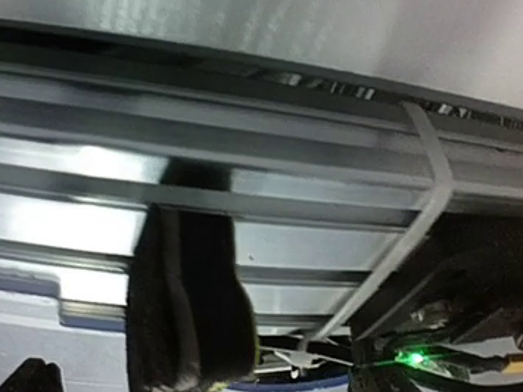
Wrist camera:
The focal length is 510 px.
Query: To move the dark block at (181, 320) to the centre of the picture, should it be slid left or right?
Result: right
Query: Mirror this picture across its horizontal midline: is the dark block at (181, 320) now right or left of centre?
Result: left
